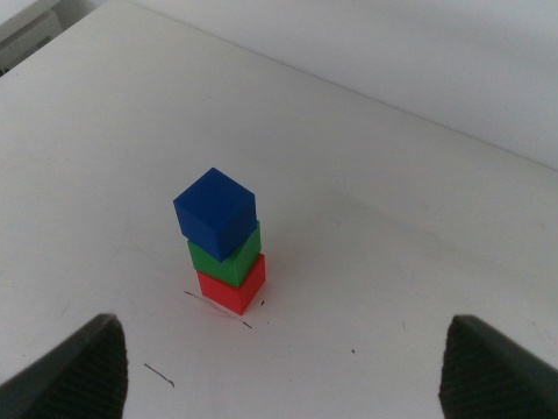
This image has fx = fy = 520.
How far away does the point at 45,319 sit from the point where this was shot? 21.0 in
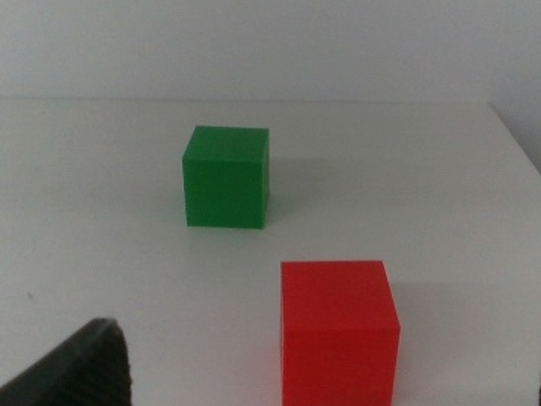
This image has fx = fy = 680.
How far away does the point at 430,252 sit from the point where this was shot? 16.7 in
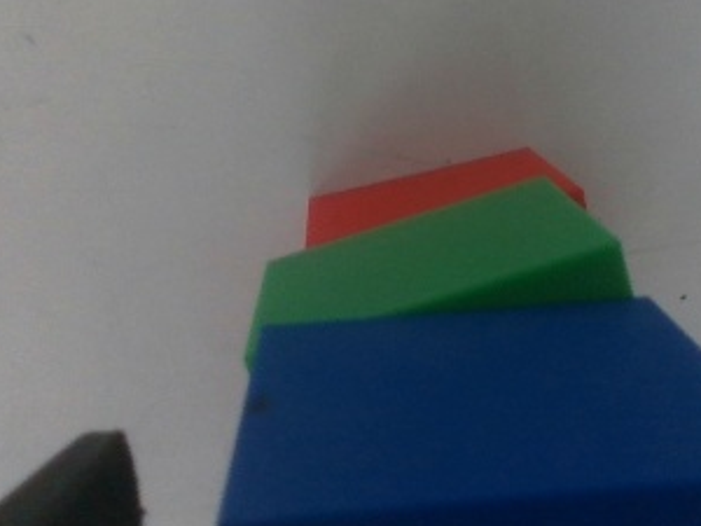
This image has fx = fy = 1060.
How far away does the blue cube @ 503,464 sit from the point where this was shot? 4.1 in
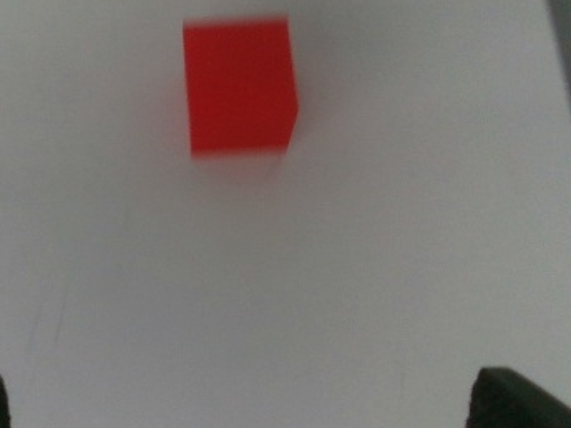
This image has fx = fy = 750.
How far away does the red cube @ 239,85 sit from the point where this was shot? 13.3 in
